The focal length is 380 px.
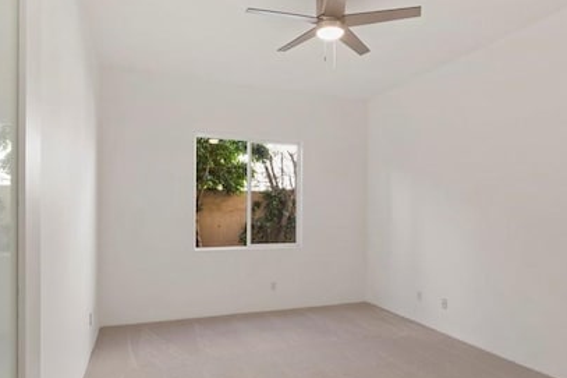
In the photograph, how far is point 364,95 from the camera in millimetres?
5225

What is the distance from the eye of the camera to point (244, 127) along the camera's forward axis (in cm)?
480

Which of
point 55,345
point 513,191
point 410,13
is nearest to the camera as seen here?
point 55,345

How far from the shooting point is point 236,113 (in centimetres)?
476

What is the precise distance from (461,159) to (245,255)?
272cm

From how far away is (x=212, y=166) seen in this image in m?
4.86

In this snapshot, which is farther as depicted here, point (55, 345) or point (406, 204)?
point (406, 204)

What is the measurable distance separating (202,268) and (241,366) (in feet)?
5.25

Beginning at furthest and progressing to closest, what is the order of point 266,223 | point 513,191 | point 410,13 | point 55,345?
point 266,223 > point 513,191 > point 410,13 > point 55,345

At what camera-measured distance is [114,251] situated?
4.17m

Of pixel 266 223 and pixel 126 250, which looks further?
pixel 266 223

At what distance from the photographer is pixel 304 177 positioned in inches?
201

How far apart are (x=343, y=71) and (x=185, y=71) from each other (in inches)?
70.4

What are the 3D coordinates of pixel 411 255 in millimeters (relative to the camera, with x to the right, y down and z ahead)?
(1537, 804, 4547)

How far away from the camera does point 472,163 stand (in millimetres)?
3772

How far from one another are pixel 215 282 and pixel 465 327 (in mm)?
2785

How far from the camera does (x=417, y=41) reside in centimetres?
350

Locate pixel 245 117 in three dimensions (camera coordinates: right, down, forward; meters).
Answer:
(-0.48, -0.90, 4.82)

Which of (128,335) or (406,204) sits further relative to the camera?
(406,204)

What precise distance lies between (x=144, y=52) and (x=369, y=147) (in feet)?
10.4

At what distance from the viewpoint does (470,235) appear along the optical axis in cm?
378

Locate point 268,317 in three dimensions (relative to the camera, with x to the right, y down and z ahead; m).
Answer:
(-0.19, 1.55, 4.57)

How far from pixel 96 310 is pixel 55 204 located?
244cm
